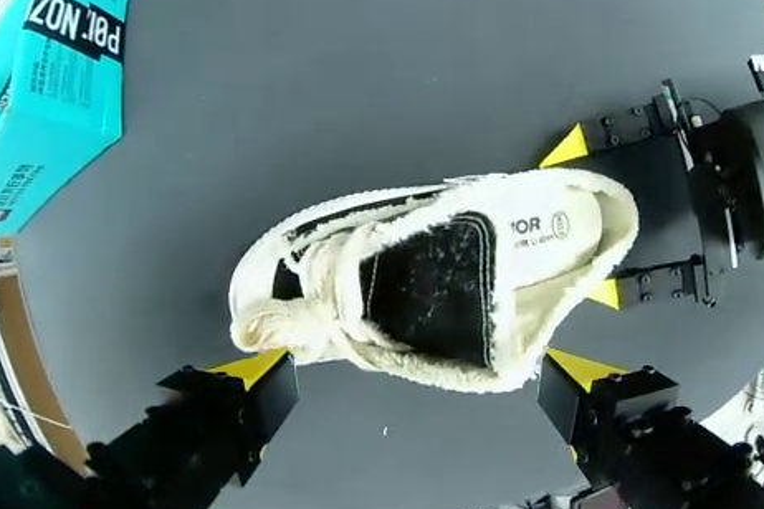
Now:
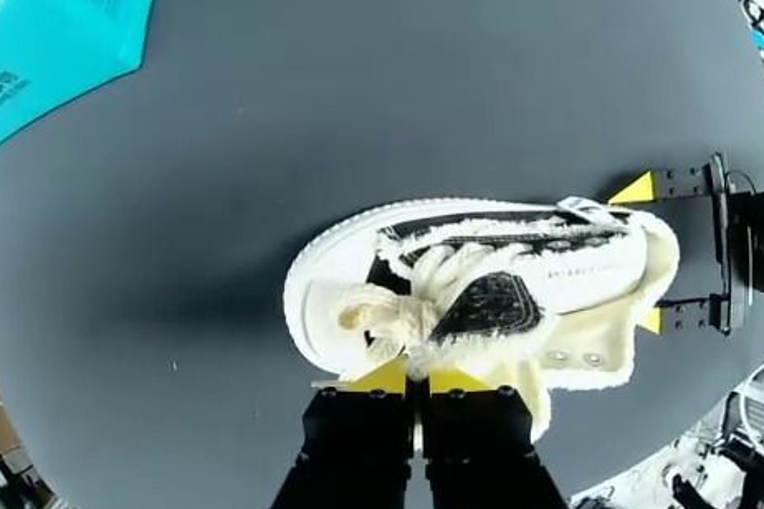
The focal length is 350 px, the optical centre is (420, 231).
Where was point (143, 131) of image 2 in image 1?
[135, 184]
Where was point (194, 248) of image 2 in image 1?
[181, 267]
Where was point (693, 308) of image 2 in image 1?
[662, 275]
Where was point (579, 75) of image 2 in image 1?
[491, 38]
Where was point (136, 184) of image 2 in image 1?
[137, 225]
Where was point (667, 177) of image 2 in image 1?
[601, 125]
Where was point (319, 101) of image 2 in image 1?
[247, 133]
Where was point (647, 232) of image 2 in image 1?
[589, 191]
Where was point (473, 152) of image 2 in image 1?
[379, 146]
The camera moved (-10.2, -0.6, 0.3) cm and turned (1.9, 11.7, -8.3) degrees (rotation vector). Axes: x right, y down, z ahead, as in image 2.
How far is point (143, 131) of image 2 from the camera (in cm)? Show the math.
In image 1: (135, 184)
Lens distortion: too large to triangulate
Depth by eye ~ 18.4 cm
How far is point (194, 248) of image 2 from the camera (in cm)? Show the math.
In image 1: (181, 267)
Lens distortion: too large to triangulate
Depth by eye ~ 19.5 cm
